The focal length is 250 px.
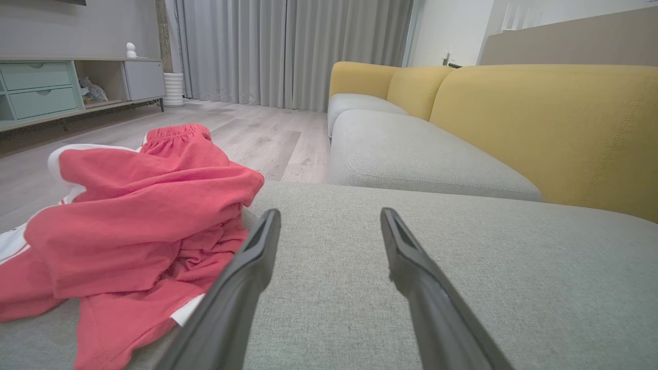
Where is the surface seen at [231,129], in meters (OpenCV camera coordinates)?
(-0.848, -0.573, 2.160)

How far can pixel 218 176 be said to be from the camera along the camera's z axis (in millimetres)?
229

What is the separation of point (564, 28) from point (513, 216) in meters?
1.229

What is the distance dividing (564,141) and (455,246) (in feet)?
2.207

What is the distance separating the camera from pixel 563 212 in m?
0.441

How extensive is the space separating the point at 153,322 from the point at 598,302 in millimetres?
388

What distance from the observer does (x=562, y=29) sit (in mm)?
1037

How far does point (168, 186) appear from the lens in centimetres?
19.3

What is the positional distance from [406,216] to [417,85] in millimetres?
1793

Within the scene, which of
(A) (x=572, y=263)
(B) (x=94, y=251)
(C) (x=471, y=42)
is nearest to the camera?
(B) (x=94, y=251)

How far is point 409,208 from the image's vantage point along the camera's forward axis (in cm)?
37.8

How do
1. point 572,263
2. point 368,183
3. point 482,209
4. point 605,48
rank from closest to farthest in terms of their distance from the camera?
1. point 572,263
2. point 482,209
3. point 368,183
4. point 605,48

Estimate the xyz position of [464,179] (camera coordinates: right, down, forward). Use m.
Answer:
(0.351, -0.044, 0.647)

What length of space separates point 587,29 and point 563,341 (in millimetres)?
1343

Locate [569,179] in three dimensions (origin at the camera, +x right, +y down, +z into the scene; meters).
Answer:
(0.647, -0.045, 0.655)

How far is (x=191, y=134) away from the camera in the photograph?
0.272m

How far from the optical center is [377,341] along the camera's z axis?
18.5 cm

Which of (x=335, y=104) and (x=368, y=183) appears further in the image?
(x=335, y=104)

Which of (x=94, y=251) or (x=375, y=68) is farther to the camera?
(x=375, y=68)

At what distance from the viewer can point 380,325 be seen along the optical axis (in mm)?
196

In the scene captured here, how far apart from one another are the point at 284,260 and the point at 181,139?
6.88 inches

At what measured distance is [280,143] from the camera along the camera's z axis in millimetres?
1940
